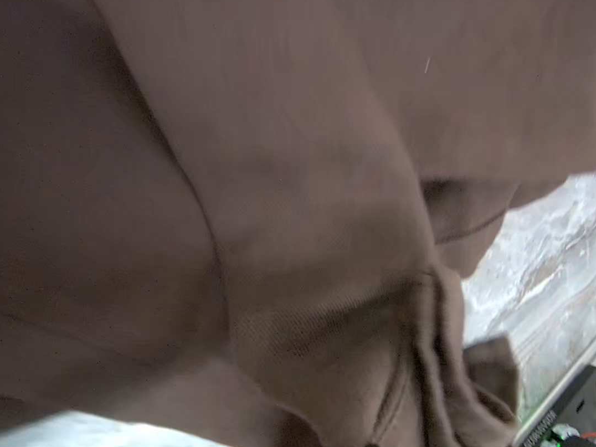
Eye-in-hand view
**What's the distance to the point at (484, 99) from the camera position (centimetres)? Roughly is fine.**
About 15 cm from the camera.

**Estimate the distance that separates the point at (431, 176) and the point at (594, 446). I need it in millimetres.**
The distance is about 261 mm.

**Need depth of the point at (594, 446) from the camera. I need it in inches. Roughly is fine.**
Around 10 in.

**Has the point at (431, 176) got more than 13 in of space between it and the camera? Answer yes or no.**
no

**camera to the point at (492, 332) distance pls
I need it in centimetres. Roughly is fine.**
The point at (492, 332) sits about 23 cm away.

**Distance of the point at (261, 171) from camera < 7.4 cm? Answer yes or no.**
no

